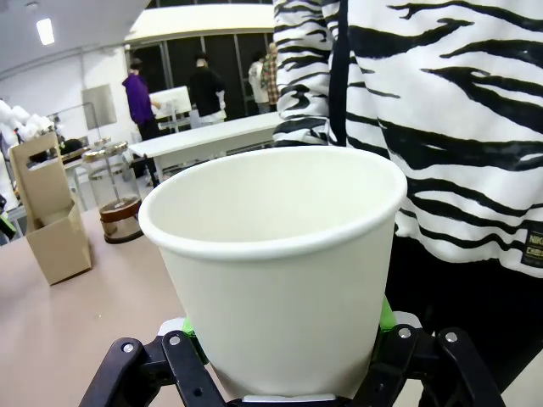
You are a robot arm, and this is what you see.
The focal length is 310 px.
Q: Which of the cup seen at (280, 253) and the spot at pixel (41, 48) is at the greater distance from the camera?
A: the spot at pixel (41, 48)
Q: How far is the spot at pixel (64, 118) from me, looking through this camera?
A: around 16.0ft
Q: is the spot at pixel (37, 83) nearer to camera compared to the spot at pixel (104, 81)
A: yes
Q: Estimate how far from the lens the spot at pixel (115, 259) is.
A: around 1.5ft
Q: Find the depth of the spot at pixel (80, 28).
A: around 11.2ft
Q: Report the depth value at the spot at pixel (164, 109).
A: around 14.6ft
Q: Please estimate how far the spot at pixel (64, 118) lies from the cup seen at (280, 253).
A: around 21.5ft
